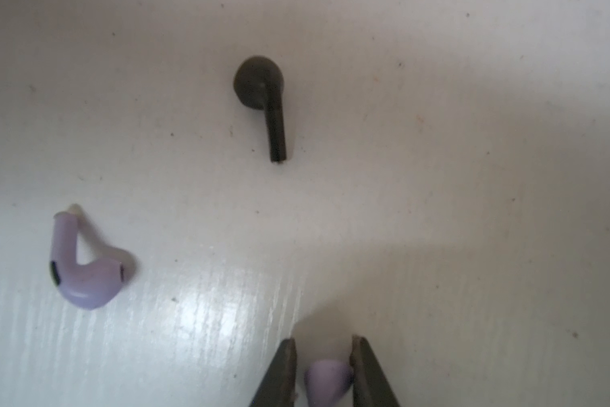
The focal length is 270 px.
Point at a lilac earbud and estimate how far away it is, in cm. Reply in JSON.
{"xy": [328, 376], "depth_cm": 9.2}
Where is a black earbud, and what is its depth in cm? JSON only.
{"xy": [263, 90], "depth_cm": 8.5}
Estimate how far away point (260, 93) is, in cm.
8.6
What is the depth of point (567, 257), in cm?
9.9
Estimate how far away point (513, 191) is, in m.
0.099
